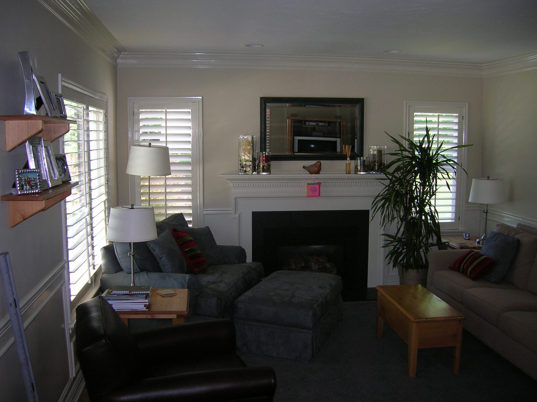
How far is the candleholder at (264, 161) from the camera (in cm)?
550.1
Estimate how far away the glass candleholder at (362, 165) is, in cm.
539.7
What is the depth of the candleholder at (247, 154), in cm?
546.5
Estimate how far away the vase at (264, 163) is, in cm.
550.1
